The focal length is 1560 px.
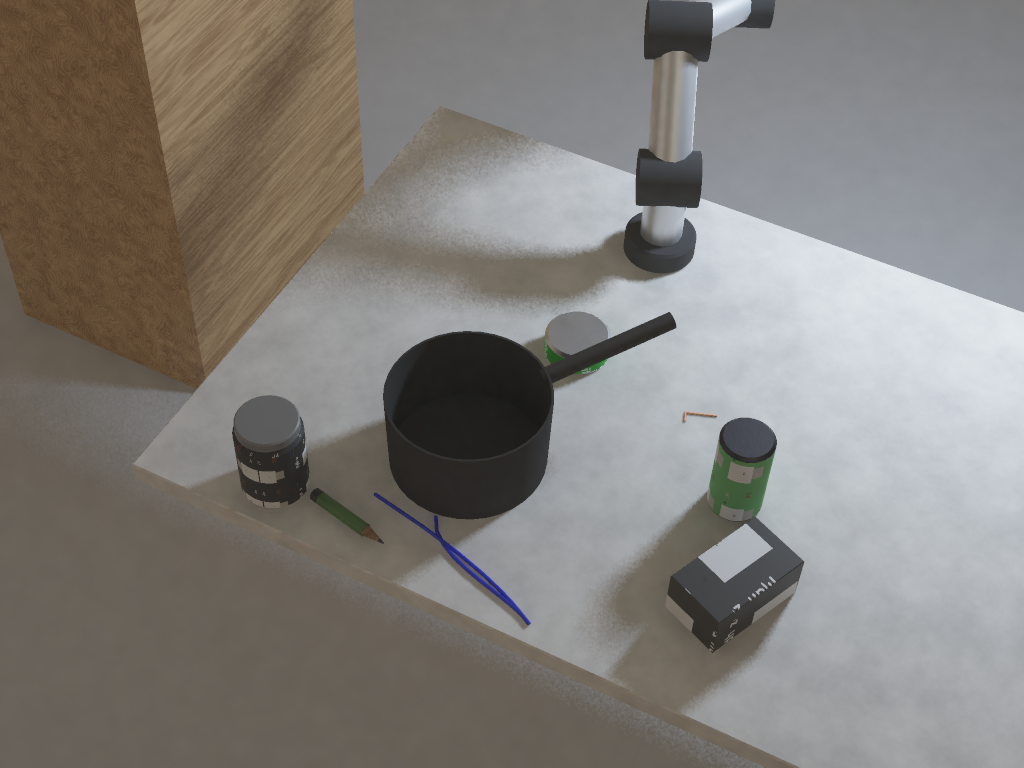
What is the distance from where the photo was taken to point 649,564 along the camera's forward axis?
71.30 inches

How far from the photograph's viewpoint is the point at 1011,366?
6.653 feet

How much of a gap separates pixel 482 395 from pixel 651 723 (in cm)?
77.6

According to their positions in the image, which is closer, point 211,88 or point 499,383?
point 499,383

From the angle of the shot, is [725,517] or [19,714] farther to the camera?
[19,714]

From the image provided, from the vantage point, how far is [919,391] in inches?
78.57

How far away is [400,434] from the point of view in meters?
1.78

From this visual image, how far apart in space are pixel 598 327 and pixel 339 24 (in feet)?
3.58

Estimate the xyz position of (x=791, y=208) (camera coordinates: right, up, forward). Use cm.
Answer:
(58.5, 36.7, 326.9)

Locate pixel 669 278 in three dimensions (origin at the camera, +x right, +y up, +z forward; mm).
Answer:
(213, 143, 2116)

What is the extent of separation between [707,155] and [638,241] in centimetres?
132.0

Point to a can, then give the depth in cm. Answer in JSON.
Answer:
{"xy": [574, 336], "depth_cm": 199.4}

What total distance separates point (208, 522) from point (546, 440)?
1058 millimetres

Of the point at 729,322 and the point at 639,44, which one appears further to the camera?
the point at 639,44

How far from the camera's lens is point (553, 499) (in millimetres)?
1868

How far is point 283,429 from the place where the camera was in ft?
5.82

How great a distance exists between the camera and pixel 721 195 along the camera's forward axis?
329.0 centimetres

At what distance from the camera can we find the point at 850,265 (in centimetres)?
214.2
